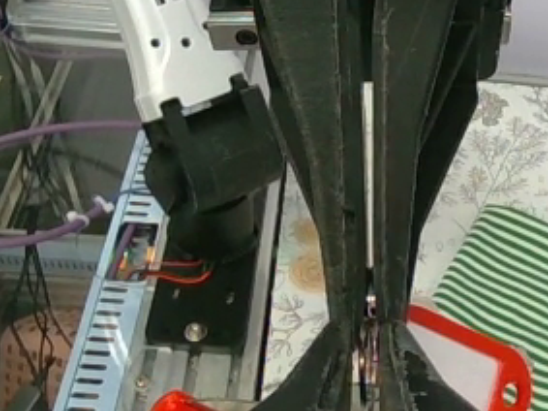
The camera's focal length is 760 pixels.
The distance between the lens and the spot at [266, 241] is 603 millimetres.
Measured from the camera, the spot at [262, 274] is 586 millimetres away.
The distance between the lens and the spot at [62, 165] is 674 millimetres.
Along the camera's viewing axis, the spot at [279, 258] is 596 millimetres out.
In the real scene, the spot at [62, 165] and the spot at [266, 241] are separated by 196 millimetres, point to point.
